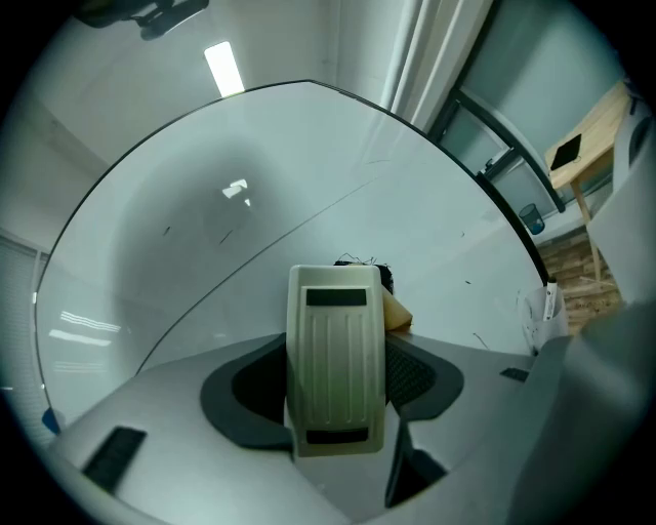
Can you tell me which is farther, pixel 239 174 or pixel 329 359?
pixel 239 174

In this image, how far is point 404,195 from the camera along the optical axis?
17.2 cm

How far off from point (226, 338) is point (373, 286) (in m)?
0.12

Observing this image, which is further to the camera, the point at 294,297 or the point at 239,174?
the point at 239,174

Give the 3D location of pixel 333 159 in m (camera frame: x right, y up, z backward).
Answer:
(0.006, 0.130, -0.177)

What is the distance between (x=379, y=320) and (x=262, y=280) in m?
0.09

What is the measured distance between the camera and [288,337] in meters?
0.09

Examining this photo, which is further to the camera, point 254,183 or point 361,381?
point 254,183

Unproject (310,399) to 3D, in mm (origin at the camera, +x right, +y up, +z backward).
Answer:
(-11, -81, -72)

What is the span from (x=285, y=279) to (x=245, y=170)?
14.3cm

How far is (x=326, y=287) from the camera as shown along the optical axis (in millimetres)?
96

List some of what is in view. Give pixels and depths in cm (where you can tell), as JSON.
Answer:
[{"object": "eraser", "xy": [336, 358], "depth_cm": 8.3}, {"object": "whiteboard", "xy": [255, 205]}]

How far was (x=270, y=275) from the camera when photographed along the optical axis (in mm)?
119

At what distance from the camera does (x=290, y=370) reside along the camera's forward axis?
0.260 ft

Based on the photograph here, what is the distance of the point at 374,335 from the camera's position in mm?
88

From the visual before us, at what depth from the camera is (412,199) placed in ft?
0.56

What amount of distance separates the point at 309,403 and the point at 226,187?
20.9 cm

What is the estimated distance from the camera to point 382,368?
8.1 cm
